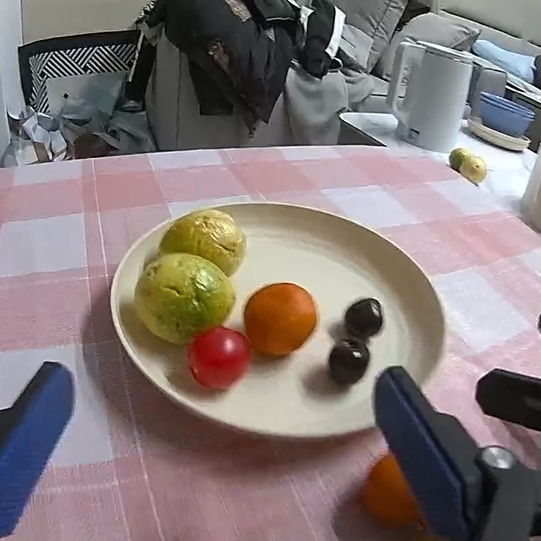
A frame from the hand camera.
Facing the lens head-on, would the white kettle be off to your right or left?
Left.
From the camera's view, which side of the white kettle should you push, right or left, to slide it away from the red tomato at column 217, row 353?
Left.
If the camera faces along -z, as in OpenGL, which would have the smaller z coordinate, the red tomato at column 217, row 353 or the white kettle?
The white kettle.
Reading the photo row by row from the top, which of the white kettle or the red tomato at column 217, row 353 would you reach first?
The white kettle.
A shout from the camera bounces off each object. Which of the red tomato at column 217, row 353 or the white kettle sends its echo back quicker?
The red tomato.
